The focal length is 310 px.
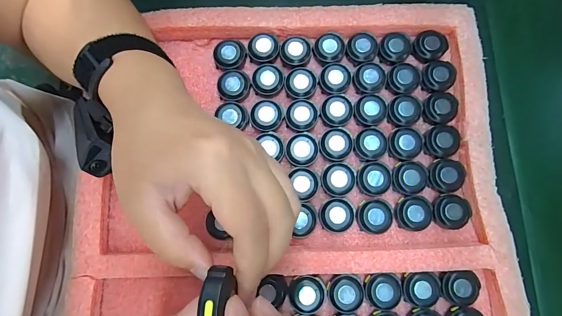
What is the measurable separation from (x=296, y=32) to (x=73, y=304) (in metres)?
0.30

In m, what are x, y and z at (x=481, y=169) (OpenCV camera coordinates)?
(0.169, 0.010, 0.263)

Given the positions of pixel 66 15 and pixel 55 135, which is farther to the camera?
pixel 55 135

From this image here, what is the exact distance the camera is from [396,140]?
0.897 ft

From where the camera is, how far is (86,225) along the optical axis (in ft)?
0.84

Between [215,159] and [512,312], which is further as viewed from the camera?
[512,312]

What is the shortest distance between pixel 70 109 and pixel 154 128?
10.18 inches

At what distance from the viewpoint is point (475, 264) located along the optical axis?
0.25 m

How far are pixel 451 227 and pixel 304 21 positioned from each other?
223mm

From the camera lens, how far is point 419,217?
0.854ft

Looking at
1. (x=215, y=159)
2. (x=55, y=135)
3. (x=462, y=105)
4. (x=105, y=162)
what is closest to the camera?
(x=215, y=159)

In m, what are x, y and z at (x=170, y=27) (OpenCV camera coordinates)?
(-0.103, -0.123, 0.291)

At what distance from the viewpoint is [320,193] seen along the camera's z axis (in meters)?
0.28

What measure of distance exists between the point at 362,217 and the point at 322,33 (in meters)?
0.17

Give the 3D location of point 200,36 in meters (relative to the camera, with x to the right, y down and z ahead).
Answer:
(-0.078, -0.117, 0.299)

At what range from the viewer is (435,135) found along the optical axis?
0.27m

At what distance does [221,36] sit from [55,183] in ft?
0.71

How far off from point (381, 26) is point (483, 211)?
0.611 ft

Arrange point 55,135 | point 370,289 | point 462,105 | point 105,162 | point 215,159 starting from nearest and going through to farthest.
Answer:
point 215,159, point 105,162, point 370,289, point 462,105, point 55,135

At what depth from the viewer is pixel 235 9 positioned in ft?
0.96

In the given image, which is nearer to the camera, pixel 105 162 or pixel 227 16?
pixel 105 162

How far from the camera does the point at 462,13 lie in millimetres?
290

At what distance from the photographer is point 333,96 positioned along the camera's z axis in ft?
0.92
